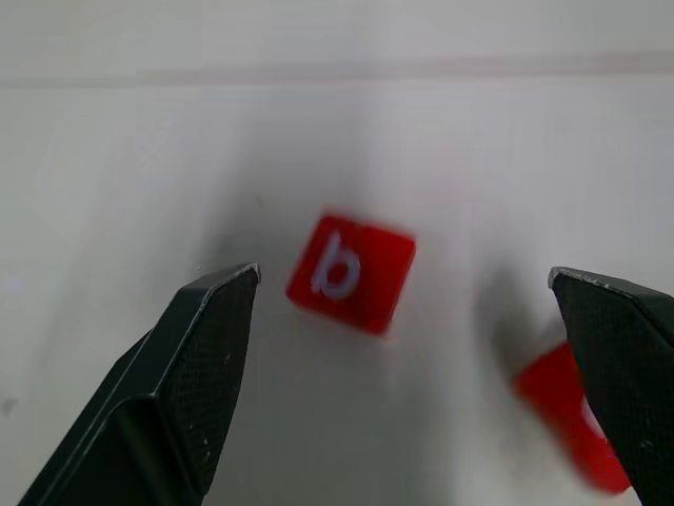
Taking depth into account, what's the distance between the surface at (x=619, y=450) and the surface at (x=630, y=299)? 0.027 m
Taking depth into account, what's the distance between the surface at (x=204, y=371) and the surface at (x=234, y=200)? 0.109 m
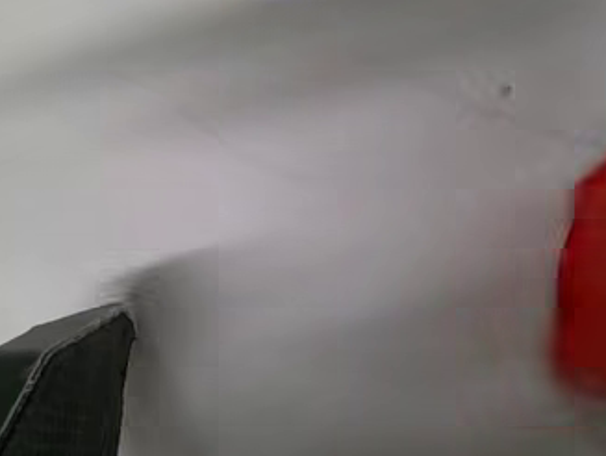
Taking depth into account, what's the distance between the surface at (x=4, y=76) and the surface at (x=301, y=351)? 0.067 m
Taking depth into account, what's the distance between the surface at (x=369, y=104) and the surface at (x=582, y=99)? 0.036 m
